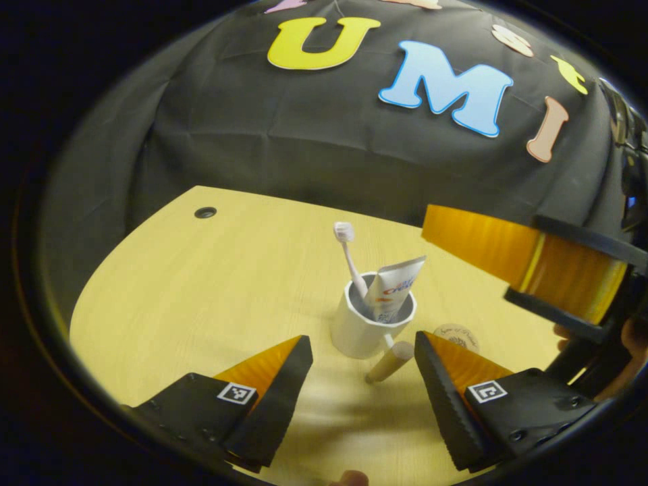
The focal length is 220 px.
white cup pixel: (364, 327)
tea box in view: nope
wooden desktop (x, y): (216, 296)
nearer of pixel (349, 356) and the toothpaste tube: toothpaste tube
